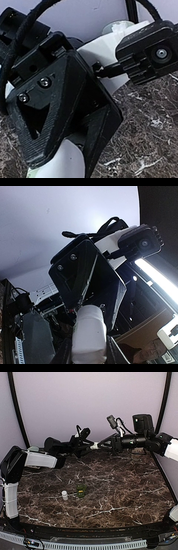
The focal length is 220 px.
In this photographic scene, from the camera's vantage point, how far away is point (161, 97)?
0.568 metres

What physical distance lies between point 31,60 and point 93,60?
52 millimetres

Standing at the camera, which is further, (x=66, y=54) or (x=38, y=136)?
(x=66, y=54)

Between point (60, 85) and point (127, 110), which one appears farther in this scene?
point (127, 110)

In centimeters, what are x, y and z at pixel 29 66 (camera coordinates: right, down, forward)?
(-4.7, -1.8, 16.9)

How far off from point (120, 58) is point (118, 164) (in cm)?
35.9

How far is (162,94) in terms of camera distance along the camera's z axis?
57.3cm

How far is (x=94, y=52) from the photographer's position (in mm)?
185

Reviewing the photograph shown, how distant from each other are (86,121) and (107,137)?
0.025 m

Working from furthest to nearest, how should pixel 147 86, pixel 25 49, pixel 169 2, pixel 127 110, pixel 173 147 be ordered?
pixel 169 2
pixel 147 86
pixel 127 110
pixel 173 147
pixel 25 49

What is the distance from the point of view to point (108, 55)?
0.182m

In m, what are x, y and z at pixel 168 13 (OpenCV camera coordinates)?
(0.270, -0.249, 0.685)

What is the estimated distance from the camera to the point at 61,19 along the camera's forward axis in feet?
2.428

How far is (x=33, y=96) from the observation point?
155 mm

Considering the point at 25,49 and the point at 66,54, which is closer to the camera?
the point at 66,54

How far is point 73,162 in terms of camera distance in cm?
10.9

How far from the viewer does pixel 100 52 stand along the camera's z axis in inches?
7.21

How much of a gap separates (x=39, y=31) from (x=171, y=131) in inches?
15.38

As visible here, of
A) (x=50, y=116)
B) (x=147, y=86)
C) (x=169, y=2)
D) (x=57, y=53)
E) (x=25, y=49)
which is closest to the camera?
(x=50, y=116)

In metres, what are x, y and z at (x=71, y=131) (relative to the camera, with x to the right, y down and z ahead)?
(-0.014, 0.034, 0.174)

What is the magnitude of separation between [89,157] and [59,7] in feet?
2.200

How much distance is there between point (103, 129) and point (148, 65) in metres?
0.056

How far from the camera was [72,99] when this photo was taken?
13.6cm
